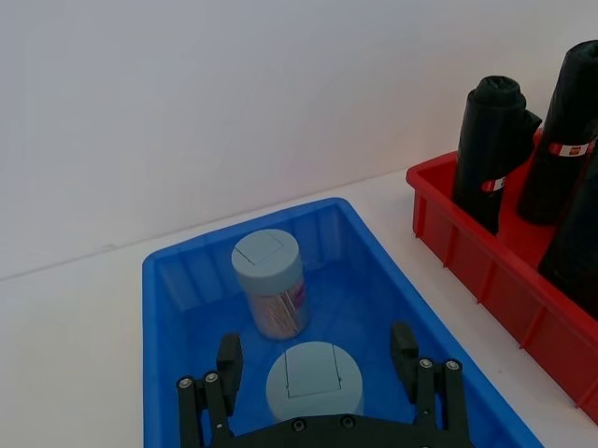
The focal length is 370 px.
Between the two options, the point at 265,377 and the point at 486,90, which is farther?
the point at 265,377

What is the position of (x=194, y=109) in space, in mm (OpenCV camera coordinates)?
(-101, -104, 350)

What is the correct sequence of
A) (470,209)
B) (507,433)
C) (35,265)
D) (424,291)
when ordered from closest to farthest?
(507,433) < (470,209) < (424,291) < (35,265)

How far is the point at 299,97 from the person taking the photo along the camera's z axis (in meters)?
0.377

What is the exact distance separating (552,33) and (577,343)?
1.245 feet

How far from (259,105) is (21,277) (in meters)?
0.306

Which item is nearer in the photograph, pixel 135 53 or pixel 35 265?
pixel 135 53

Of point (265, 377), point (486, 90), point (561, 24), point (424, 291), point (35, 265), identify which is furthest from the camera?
point (561, 24)

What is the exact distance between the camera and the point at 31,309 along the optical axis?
349mm

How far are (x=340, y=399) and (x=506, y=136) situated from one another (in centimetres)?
20.5

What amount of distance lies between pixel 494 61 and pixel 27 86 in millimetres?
472

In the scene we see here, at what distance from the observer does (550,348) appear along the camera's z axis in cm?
24.4

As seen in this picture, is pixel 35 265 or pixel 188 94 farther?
pixel 35 265

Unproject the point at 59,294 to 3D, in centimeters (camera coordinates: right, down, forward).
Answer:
(-24.0, 7.5, 36.2)

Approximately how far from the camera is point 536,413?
0.238 meters

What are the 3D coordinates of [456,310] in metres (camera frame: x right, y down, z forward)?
(0.130, 0.077, 0.306)

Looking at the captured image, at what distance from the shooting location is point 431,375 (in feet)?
0.497

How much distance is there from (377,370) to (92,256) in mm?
323

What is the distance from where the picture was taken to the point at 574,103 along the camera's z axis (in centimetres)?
28.0

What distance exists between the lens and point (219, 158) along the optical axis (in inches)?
15.29

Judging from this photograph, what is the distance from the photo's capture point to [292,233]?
31.9 cm

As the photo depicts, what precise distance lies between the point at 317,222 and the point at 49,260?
293mm

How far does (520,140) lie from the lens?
259 mm
